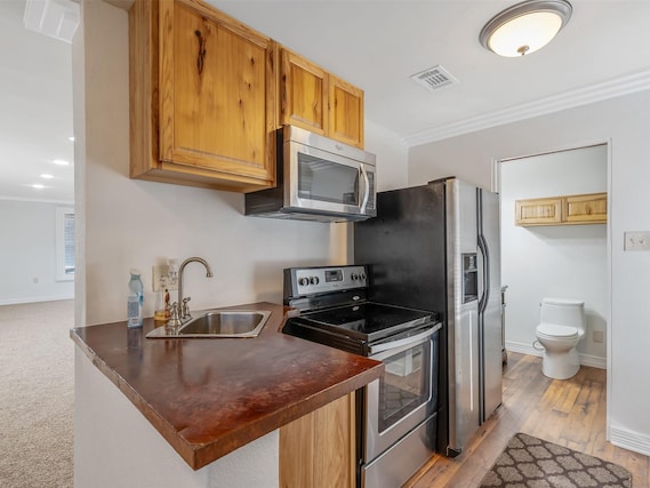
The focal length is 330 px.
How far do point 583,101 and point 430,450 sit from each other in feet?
8.55

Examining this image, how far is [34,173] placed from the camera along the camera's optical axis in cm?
459

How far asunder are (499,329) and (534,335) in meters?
1.83

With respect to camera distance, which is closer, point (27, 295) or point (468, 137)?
point (468, 137)

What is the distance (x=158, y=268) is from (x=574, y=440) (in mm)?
2837

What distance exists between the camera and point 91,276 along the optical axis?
138 centimetres

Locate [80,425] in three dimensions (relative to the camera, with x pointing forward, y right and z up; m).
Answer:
(1.39, -1.05, -0.78)

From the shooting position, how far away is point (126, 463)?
0.98m

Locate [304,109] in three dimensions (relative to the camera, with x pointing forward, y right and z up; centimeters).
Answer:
(182, -12, 75)

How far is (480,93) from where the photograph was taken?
2380mm

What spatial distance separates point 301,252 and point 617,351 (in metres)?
2.22

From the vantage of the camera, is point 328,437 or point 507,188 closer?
point 328,437

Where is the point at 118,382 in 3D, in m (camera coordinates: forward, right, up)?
(0.87, -0.56, -0.37)

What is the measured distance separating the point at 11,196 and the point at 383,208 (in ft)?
26.5

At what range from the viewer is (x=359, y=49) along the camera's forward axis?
1.86 metres

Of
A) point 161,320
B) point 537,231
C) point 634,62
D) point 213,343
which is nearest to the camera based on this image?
point 213,343

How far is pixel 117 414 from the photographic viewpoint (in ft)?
3.50

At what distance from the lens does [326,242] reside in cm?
249

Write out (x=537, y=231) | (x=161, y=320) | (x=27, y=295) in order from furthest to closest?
(x=27, y=295) → (x=537, y=231) → (x=161, y=320)

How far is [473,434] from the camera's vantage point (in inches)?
86.5

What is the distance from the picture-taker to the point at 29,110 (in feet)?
8.33

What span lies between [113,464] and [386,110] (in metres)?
2.71

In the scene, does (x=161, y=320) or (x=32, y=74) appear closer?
(x=161, y=320)
